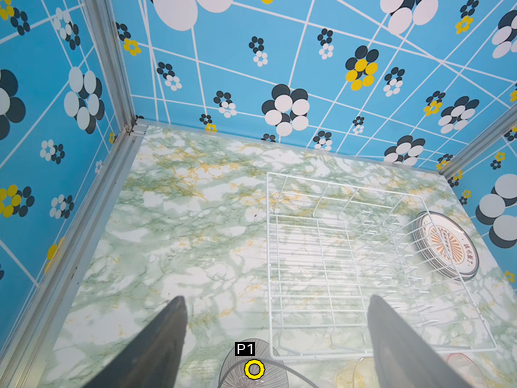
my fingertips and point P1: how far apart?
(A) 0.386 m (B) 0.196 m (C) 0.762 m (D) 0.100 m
A

